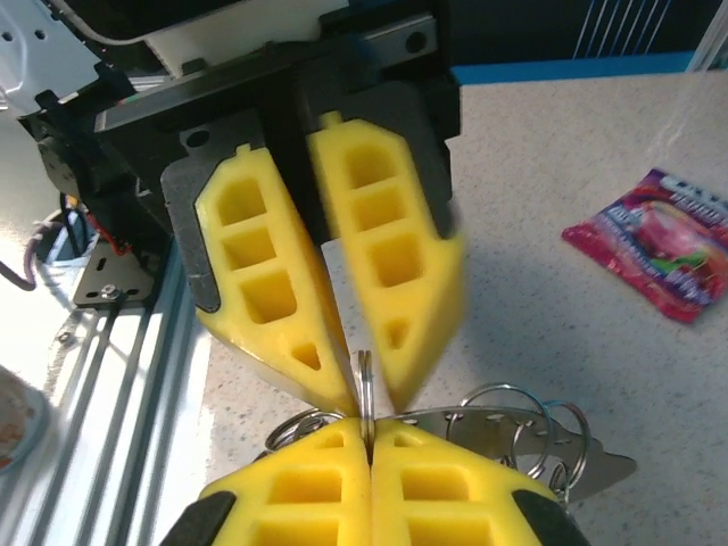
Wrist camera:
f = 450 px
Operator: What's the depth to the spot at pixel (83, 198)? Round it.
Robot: around 14in
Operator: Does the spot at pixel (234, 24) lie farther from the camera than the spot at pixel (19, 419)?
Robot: no
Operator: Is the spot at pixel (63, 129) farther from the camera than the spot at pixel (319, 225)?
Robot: yes
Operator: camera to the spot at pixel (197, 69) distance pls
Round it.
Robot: around 5in
